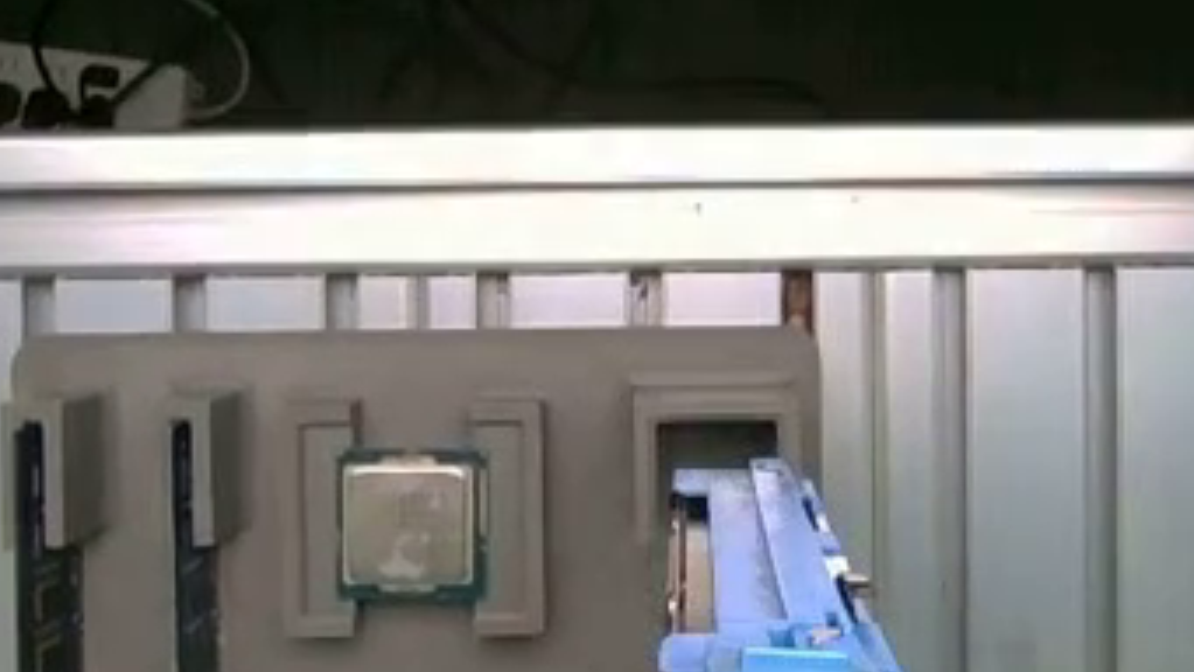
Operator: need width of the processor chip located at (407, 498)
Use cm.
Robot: Roughly 3.5 centimeters
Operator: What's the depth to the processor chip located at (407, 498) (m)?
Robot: Roughly 0.343 meters
